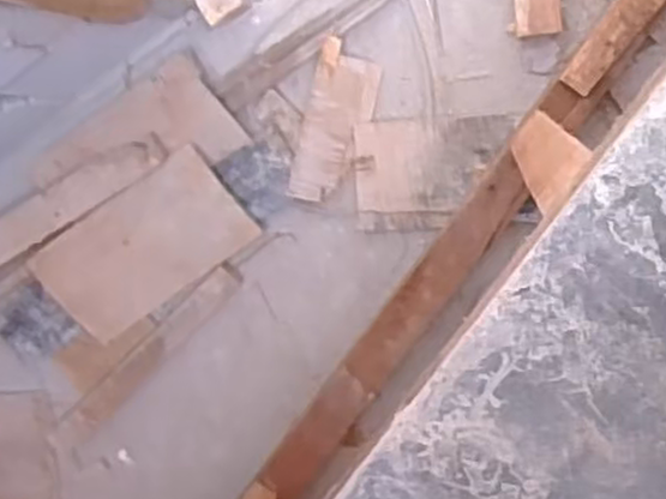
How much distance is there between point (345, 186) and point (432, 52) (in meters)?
0.221

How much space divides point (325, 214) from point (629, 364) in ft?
2.301

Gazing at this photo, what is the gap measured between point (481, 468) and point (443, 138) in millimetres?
643

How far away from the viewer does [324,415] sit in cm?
121.9

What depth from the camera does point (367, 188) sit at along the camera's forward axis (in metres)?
1.191

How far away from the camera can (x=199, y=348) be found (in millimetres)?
1323

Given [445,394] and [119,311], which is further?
[119,311]

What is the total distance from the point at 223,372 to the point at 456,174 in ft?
1.491

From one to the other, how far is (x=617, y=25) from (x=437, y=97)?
0.263m

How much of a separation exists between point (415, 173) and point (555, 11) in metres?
0.282

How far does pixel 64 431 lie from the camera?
138.8cm

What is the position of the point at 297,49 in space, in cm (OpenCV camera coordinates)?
(-4.7, -27.3, 119.1)

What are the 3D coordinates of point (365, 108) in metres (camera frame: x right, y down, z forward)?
(0.046, -0.193, 1.189)

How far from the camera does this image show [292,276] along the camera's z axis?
126.5cm

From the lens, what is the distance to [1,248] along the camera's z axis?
4.133 feet

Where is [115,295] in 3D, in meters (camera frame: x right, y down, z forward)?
(-0.297, 0.060, 1.283)

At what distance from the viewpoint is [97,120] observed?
3.895 feet

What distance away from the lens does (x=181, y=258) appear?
126.3cm

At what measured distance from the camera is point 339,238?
4.064 feet
